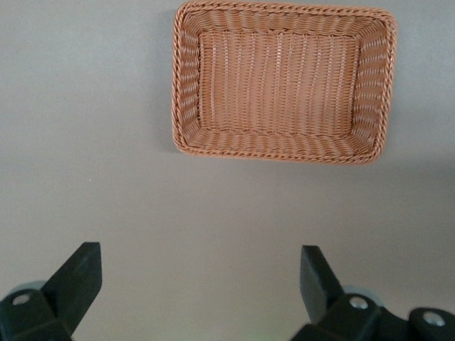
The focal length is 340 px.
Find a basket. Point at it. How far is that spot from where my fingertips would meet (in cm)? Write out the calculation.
Where the fingertips would meet: pixel (201, 263), depth ≈ 16.4 cm
Basket: pixel (279, 81), depth ≈ 59.4 cm
Ahead = object depth - fingertip depth = 59.4 - 16.4 = 43.0 cm
Right of the fingertips ≈ 10.9 cm
Down from the fingertips ≈ -15.7 cm
Straight-line distance = sqrt(ahead^2 + right^2 + down^2) = sqrt(43.0^2 + 10.9^2 + (-15.7)^2) = 47.1 cm
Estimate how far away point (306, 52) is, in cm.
58.3
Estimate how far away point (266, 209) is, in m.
0.64
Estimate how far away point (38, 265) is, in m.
0.67
